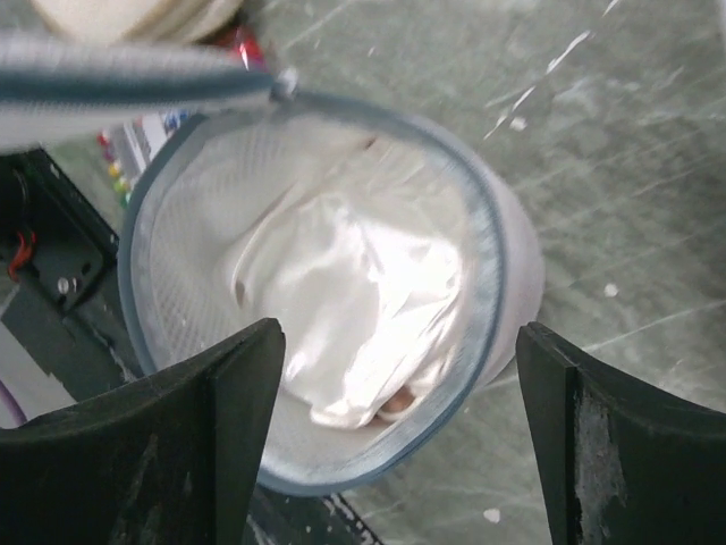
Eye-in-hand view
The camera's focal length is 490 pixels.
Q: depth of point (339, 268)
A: 24.6 centimeters.
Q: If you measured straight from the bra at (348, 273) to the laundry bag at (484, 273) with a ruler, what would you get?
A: 9.8 centimeters.
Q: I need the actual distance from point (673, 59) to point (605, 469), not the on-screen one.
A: 26.8 centimeters.
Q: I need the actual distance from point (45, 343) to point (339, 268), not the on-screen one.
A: 29.5 centimeters.
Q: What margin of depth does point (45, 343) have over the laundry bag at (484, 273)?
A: 25.7 centimeters.
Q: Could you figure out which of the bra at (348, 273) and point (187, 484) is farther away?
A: The bra at (348, 273).
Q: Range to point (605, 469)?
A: 7.5 centimeters.
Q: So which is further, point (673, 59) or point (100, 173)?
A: Point (100, 173).
